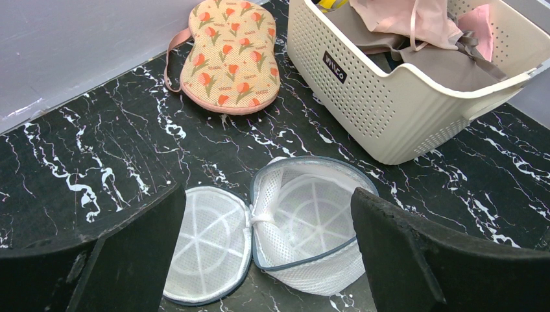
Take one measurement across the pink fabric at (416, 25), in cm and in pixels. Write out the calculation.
Real size: about 12.3 cm
Opposite edges: (366, 25), (455, 25)
Apparent size = 455 - 366 = 89 px
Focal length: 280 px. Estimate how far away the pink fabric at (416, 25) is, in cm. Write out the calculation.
Distance from the camera = focal length * real size / apparent size = 280 * 12.3 / 89 = 38.7 cm
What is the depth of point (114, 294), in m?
0.084
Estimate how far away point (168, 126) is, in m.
0.492
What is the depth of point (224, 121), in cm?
50.3
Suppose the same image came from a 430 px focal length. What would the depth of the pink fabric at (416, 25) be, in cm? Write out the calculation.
Distance from the camera = focal length * real size / apparent size = 430 * 12.3 / 89 = 59.4 cm
